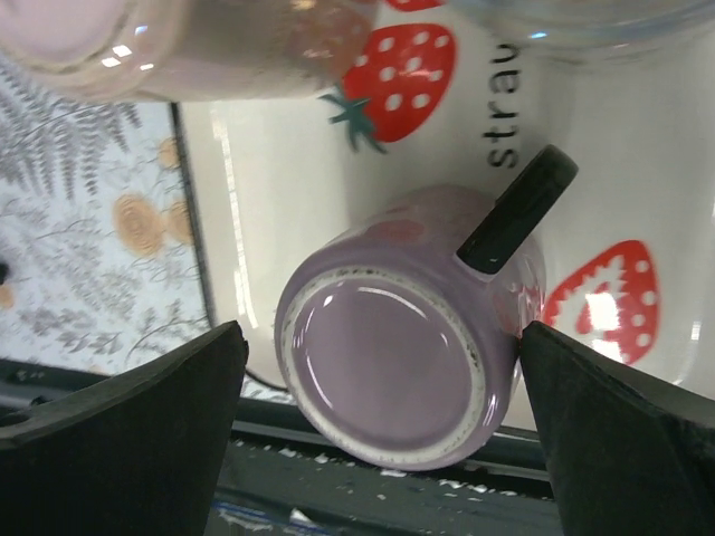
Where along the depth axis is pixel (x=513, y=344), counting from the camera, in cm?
approx. 13.7 cm
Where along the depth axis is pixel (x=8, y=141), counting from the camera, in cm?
approx. 33.2 cm
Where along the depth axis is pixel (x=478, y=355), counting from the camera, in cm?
approx. 12.7 cm
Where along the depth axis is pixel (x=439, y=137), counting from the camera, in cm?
approx. 20.9 cm
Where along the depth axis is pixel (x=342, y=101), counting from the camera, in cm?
approx. 22.2 cm
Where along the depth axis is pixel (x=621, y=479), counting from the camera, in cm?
approx. 8.3 cm
